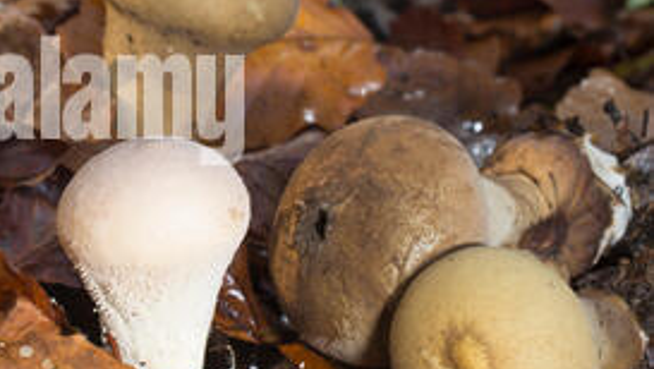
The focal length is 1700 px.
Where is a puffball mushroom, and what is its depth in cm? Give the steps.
Pixel: (425, 216)
Opposite edges: (271, 259), (612, 168)
Apparent span = √((612 − 271)² + (259 − 168)²) = 353 px
True span ≈ 8.2 cm
Distance from the camera = focal length × true span / apparent span = 1700 × 8.2 / 353 = 39.5 cm
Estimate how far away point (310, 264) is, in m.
0.395
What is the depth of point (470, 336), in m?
0.355
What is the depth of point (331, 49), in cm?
50.6
